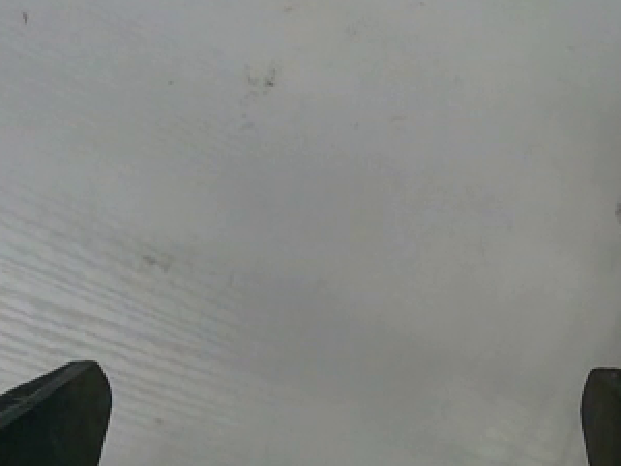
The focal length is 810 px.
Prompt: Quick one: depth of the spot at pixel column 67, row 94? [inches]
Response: 12 inches, roughly.

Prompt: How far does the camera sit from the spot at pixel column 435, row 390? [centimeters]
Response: The spot at pixel column 435, row 390 sits about 34 centimeters away.

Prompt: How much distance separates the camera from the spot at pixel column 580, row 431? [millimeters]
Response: Looks like 362 millimeters.

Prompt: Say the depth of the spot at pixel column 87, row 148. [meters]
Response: 0.31 meters, roughly.

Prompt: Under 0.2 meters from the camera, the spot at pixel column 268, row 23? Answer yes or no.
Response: No

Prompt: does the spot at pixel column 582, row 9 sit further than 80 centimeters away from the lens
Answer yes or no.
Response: No

